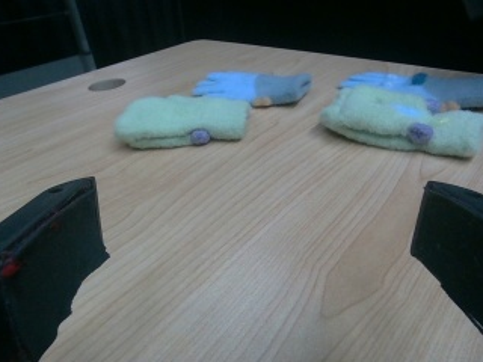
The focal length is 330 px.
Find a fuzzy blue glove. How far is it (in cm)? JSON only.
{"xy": [264, 89], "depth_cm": 33.9}
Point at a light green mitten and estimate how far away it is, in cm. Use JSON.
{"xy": [175, 121], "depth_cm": 27.6}
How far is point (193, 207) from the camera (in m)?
0.209
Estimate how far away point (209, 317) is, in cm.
14.5
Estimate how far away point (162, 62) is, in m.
0.509
